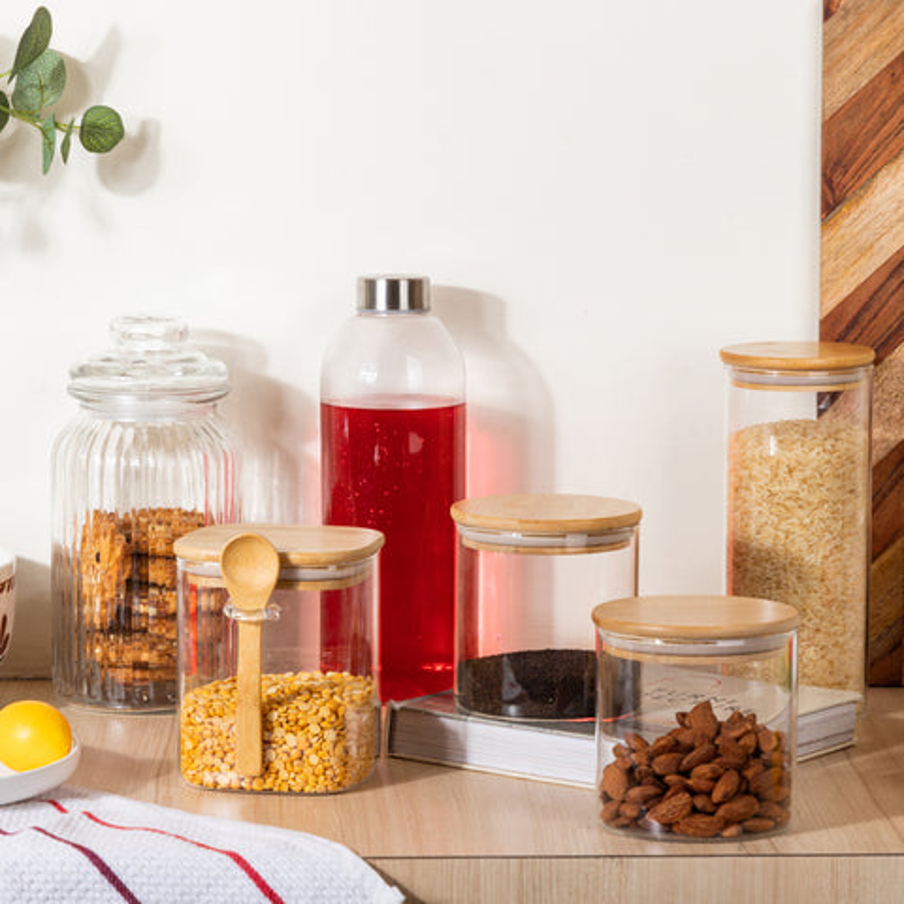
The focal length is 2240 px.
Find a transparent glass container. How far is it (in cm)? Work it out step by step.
Location: (400, 468)
Edge pixels: (381, 279), (419, 694)
Size in pixels = √((419 - 381)² + (694 - 279)²) = 417 px
True size ≈ 24.2 cm
Distance = focal length · true size / size in pixels = 2240 · 24.2 / 417 = 130.0 cm
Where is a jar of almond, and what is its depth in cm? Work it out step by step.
Location: (695, 716)
Edge pixels: (694, 596), (697, 839)
Size in pixels = √((697 - 694)² + (839 - 596)²) = 243 px
True size ≈ 12.0 cm
Distance = focal length · true size / size in pixels = 2240 · 12.0 / 243 = 110.6 cm
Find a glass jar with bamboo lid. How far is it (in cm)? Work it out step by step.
Location: (805, 494)
Edge pixels: (786, 343), (823, 686)
Size in pixels = √((823 - 786)² + (686 - 343)²) = 345 px
True size ≈ 19.4 cm
Distance = focal length · true size / size in pixels = 2240 · 19.4 / 345 = 126.0 cm
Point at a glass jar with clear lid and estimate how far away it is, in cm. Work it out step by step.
Location: (134, 509)
Edge pixels: (104, 705), (164, 317)
Size in pixels = √((164 - 104)² + (705 - 317)²) = 393 px
True size ≈ 22.8 cm
Distance = focal length · true size / size in pixels = 2240 · 22.8 / 393 = 130.0 cm
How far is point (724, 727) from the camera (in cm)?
110.2
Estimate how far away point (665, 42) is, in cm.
134.3
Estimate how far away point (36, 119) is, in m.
1.330
